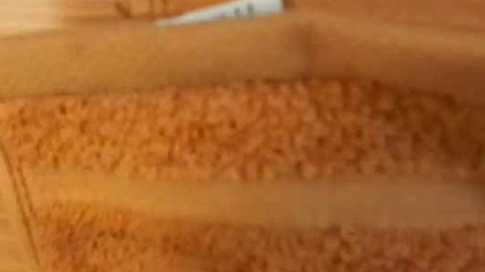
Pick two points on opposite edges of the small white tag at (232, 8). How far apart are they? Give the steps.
Physical size ≈ 2.6 cm
Endpoints: (155, 21), (283, 0)
Size in the image = √((283 − 155)² + (21 − 0)²) = 130 px
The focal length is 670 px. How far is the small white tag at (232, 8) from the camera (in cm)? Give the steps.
Distance from the camera = focal length × physical size / size in the image = 670 × 2.6 / 130 = 13.4 cm
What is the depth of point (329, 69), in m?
0.129
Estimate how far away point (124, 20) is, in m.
0.139
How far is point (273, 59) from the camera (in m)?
0.129
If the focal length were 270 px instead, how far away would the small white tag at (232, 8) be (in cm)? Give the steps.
Distance from the camera = focal length × physical size / size in the image = 270 × 2.6 / 130 = 5.4 cm
